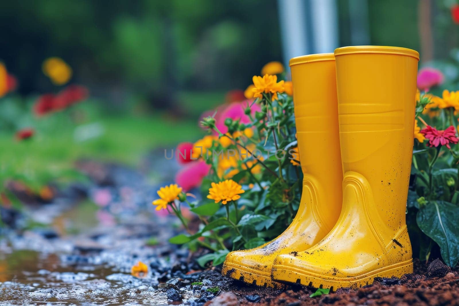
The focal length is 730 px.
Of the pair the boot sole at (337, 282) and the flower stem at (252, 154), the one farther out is the flower stem.
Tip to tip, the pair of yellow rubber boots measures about 37.7 centimetres.
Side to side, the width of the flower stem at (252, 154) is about 0.3 centimetres.
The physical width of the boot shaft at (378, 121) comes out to 11.2 centimetres.
